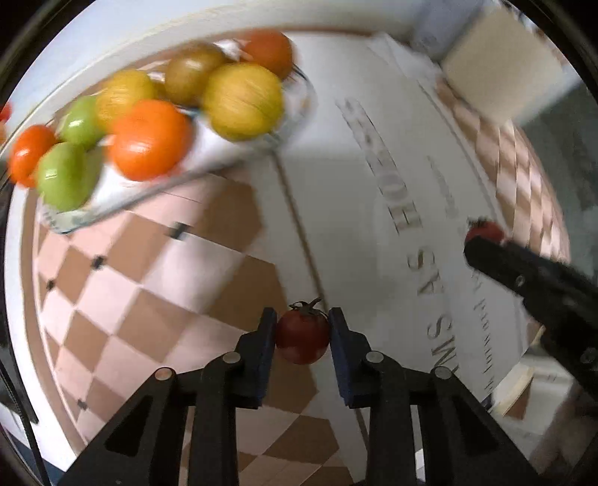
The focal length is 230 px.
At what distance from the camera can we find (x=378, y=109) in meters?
0.202

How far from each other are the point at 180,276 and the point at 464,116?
410mm

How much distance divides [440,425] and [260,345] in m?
0.075

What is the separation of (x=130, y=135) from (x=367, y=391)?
0.617 feet

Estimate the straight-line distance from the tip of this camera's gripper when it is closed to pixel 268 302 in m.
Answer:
0.031

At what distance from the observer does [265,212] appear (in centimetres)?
16.4

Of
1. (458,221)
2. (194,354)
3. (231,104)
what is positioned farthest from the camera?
(458,221)

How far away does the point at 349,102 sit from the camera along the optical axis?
198 mm

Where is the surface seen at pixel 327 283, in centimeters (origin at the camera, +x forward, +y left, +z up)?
(16.0, -1.9, -2.1)

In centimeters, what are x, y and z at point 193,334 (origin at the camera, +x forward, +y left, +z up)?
(14.1, 7.5, -5.7)

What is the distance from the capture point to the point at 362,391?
6.6 centimetres

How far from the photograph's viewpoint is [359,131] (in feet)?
0.625

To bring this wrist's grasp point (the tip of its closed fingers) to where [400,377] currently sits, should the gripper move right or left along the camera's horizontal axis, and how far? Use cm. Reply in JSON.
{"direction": "right", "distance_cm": 3.4}

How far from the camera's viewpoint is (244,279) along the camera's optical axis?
0.502ft

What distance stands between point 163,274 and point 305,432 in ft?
0.523

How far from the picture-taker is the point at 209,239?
0.508 ft

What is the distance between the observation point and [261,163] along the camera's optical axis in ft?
0.561

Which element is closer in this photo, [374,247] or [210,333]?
[210,333]

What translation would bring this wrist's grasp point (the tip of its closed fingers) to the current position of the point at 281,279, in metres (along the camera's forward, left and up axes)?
(0.026, 0.013, 0.017)

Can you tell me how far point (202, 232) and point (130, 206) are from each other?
0.239 ft

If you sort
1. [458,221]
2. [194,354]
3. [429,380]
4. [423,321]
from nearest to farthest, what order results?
[429,380], [194,354], [423,321], [458,221]

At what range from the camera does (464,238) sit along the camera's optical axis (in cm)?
18.5

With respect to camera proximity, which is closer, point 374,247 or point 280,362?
point 280,362

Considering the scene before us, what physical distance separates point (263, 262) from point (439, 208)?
6.60 inches

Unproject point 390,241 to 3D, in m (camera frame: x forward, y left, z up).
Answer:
(0.172, -0.071, 0.010)

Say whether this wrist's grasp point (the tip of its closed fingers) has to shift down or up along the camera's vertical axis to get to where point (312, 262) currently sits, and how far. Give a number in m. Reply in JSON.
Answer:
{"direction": "up", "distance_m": 0.029}

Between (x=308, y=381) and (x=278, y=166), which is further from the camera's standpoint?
(x=278, y=166)
